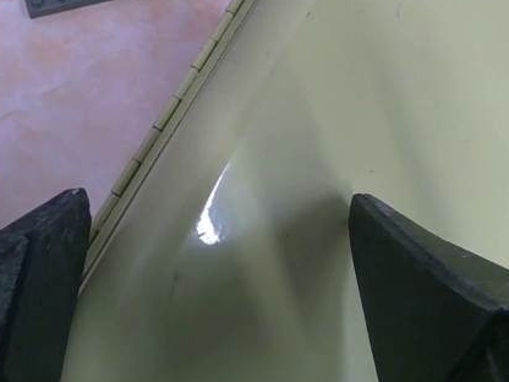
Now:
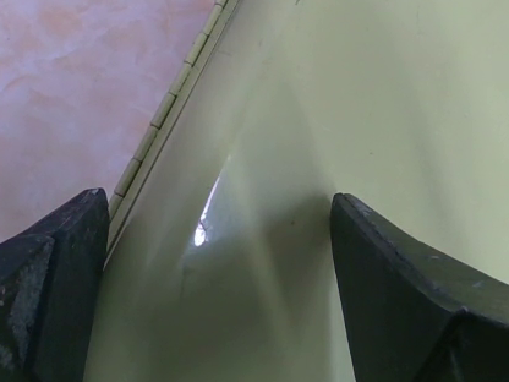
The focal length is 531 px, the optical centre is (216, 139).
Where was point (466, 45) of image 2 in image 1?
[470, 90]
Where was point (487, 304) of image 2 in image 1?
on the gripper
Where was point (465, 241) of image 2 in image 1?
hidden
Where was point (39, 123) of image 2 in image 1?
[30, 159]
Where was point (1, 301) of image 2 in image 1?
on the gripper
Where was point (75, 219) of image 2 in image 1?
on the gripper
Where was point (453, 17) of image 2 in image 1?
[455, 62]
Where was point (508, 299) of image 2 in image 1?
on the gripper
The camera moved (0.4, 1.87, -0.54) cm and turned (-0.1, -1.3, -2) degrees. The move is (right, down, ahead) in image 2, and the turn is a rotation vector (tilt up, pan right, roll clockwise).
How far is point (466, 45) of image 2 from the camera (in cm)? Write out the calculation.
Same point in image 1: (470, 90)
Lens distortion: small
Corrected for the turn = (470, 90) rotated by (0.1, 1.3, 2) degrees = (487, 98)
Parallax in y = 98 - 45 = 53 px
Pixels from centre = 98 - 139 = -41 px
Depth = (focal length * move down - pixels from centre * move ahead) / parallax = (531 * 1.87 - (-41) * (-0.54)) / 53 = (992.97 - 22.14) / 53 = 970.83 / 53 = 18.3 cm
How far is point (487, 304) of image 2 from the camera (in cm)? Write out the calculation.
Same point in image 1: it moves with the camera, so can't triangulate
Depth by eye: about 7.3 cm
